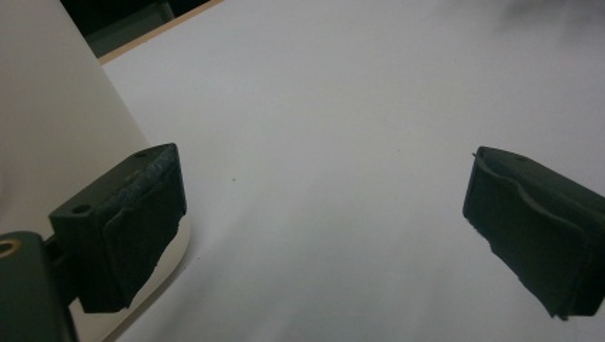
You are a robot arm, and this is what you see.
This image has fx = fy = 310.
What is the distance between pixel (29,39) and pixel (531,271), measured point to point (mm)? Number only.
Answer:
147
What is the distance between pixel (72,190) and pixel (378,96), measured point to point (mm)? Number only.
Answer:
194
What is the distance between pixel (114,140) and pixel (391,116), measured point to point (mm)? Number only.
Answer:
163
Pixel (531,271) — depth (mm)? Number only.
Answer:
70
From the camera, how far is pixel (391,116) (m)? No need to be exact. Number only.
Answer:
0.21
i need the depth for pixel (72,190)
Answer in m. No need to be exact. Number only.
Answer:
0.10
